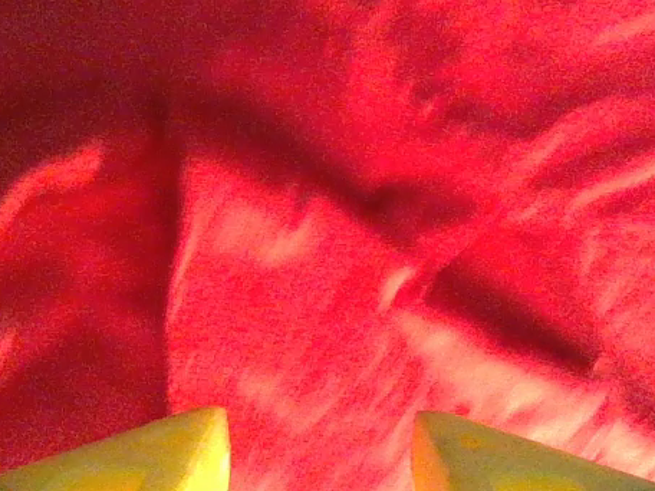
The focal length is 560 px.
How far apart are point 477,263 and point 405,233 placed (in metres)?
0.03

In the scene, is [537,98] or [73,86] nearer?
[73,86]

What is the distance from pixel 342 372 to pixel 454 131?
0.08 metres

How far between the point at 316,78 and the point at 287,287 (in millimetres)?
58

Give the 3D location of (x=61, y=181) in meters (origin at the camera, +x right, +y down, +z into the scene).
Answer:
(-0.062, -0.015, 0.127)

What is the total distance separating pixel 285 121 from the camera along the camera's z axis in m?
0.15

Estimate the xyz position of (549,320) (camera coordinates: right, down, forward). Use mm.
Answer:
(81, 27, 206)

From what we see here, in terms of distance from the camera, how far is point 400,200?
0.17m

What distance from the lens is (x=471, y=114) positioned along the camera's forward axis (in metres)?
0.17

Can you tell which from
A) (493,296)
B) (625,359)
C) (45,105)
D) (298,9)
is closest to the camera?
(45,105)

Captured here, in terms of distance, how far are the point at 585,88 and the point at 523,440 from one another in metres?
0.14

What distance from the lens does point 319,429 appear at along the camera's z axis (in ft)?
0.60

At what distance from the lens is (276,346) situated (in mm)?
162

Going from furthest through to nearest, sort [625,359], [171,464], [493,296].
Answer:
[625,359] > [493,296] > [171,464]

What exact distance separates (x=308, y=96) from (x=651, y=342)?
184 millimetres

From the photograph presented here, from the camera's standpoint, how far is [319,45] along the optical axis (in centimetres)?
14.6

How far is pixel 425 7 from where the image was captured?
0.16 meters

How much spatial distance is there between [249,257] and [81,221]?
4.3 centimetres

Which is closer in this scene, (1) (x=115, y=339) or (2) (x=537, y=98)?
(1) (x=115, y=339)

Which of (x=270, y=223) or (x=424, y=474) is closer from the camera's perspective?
(x=424, y=474)

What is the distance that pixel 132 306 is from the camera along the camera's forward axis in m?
0.15

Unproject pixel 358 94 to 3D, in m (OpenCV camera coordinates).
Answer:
(0.008, -0.042, 0.154)

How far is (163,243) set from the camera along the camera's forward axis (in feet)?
0.46
